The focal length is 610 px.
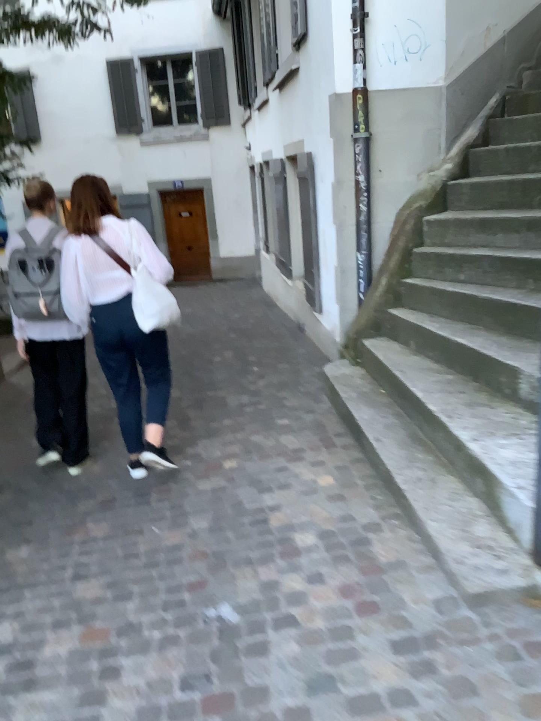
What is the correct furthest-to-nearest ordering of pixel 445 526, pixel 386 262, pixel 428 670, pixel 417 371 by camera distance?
1. pixel 386 262
2. pixel 417 371
3. pixel 445 526
4. pixel 428 670

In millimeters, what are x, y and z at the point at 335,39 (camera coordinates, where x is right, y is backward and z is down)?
(477, -4375, -2265)

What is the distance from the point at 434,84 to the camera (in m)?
4.42

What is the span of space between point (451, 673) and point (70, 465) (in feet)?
8.63

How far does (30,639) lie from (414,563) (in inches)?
58.0

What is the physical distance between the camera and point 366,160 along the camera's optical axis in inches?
179

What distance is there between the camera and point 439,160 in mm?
4551

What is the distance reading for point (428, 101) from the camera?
4.46 m

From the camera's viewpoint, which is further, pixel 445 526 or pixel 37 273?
pixel 37 273

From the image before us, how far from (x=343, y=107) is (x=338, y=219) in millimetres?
820

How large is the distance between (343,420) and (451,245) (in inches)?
55.9

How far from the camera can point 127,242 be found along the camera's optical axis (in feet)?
10.3

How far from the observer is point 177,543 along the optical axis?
9.02 ft

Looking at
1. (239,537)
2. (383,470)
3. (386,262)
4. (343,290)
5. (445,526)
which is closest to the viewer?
(445,526)

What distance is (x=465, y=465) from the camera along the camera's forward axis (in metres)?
2.68

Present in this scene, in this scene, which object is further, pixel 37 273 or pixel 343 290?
pixel 343 290

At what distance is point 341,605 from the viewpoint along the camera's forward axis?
85.5 inches

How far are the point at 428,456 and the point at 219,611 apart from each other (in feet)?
4.25

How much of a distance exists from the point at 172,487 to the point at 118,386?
2.09 feet

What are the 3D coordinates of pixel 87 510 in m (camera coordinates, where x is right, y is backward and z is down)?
(-0.97, -3.21, 0.84)

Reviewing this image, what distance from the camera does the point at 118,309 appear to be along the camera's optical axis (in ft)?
10.4

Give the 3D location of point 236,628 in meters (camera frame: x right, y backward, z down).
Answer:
(-0.11, -2.13, 0.97)

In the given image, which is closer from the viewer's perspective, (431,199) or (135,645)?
(135,645)
